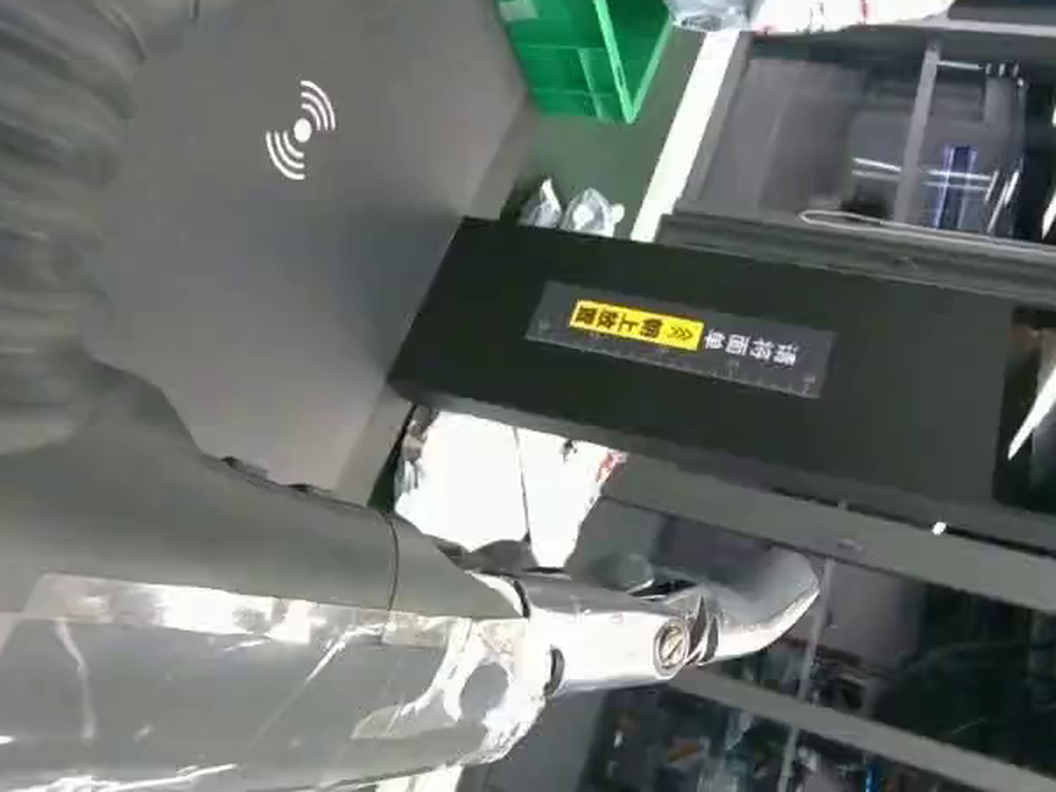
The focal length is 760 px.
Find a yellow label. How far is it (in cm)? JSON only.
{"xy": [634, 324], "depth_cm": 46.9}
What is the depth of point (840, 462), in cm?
40.4
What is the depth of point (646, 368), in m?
0.454
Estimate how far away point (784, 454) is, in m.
0.413
